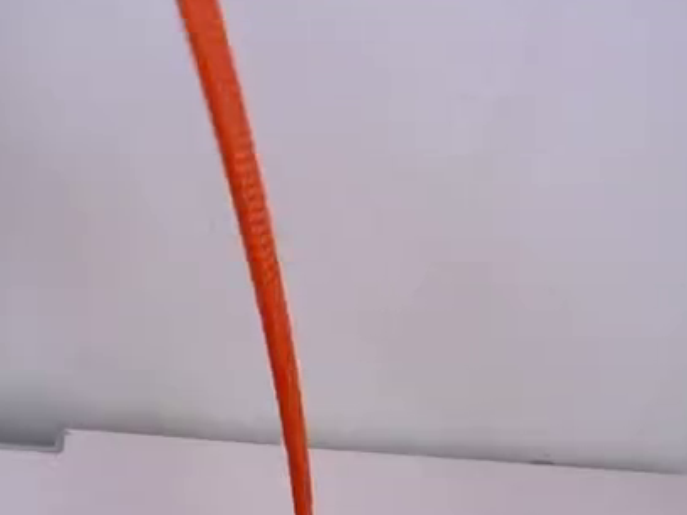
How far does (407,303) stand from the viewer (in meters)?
0.624

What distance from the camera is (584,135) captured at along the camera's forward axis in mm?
603

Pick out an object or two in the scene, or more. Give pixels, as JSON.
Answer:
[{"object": "strap", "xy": [257, 250]}]

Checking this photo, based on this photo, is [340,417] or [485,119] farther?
[340,417]

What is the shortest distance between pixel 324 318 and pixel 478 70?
24.5 cm

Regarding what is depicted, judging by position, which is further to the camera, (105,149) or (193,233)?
(193,233)

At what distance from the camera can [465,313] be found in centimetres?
64.9

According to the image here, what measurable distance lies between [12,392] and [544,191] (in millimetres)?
500

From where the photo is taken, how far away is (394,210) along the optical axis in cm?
57.9

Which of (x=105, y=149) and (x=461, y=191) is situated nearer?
(x=105, y=149)

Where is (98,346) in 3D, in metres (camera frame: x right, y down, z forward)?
(-0.208, 0.076, 0.549)

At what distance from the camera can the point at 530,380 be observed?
28.16 inches

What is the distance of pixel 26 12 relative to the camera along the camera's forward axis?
437 mm

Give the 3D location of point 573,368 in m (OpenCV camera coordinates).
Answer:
(0.250, 0.123, 0.726)

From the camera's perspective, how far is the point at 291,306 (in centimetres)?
58.8

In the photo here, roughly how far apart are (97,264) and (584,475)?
23.33 inches

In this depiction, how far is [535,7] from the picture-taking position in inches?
21.26

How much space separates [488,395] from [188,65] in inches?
17.69
